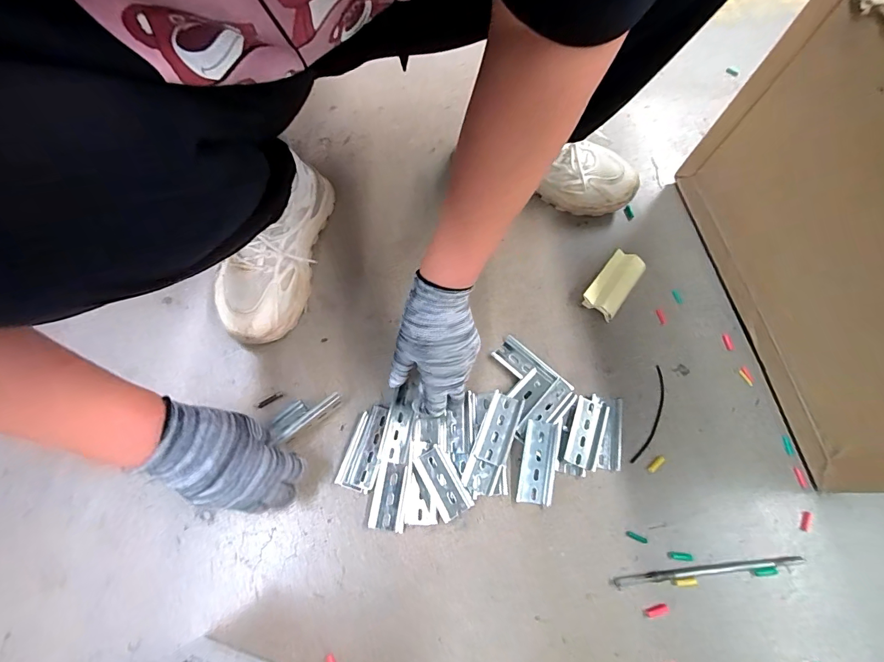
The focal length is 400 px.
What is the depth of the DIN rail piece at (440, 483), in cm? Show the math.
Endpoints: (424, 450), (459, 515)
Physical size ≈ 7.9 cm
Size in pixels = √((459 - 424)² + (515 - 450)²) = 74 px
Distance from the camera = focal length × physical size / size in pixels = 400 × 7.9 / 74 = 42.7 cm
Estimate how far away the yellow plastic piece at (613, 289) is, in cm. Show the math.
Endpoints: (633, 253), (595, 310)
Physical size ≈ 9.0 cm
Size in pixels = √((633 - 595)² + (310 - 253)²) = 69 px
Distance from the camera = focal length × physical size / size in pixels = 400 × 9.0 / 69 = 52.2 cm
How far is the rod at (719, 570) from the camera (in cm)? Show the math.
Endpoints: (611, 583), (805, 559)
Physical size ≈ 19.6 cm
Size in pixels = √((805 - 611)² + (583 - 559)²) = 195 px
Distance from the camera = focal length × physical size / size in pixels = 400 × 19.6 / 195 = 40.2 cm
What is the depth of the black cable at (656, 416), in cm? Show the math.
Endpoints: (660, 367), (634, 463)
Physical size ≈ 11.7 cm
Size in pixels = √((660 - 634)² + (463 - 367)²) = 99 px
Distance from the camera = focal length × physical size / size in pixels = 400 × 11.7 / 99 = 47.3 cm
